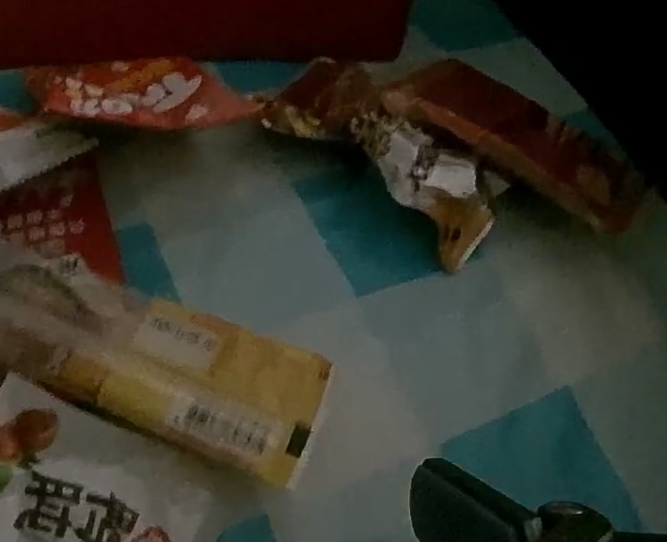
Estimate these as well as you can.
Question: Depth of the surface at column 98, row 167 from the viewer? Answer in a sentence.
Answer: From where the picture was taken, the surface at column 98, row 167 is about 26.3 cm away.

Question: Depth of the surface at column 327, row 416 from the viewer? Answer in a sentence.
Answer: From where the picture was taken, the surface at column 327, row 416 is about 21.6 cm away.

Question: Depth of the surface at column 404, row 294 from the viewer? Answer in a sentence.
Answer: From where the picture was taken, the surface at column 404, row 294 is about 25.1 cm away.

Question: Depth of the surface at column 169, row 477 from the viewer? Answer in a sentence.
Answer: From where the picture was taken, the surface at column 169, row 477 is about 19.0 cm away.

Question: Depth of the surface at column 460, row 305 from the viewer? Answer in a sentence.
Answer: From where the picture was taken, the surface at column 460, row 305 is about 25.2 cm away.

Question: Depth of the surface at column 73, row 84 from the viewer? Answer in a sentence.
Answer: From where the picture was taken, the surface at column 73, row 84 is about 23.6 cm away.

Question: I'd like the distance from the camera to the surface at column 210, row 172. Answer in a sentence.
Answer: The surface at column 210, row 172 has a depth from the camera of 27.0 cm.

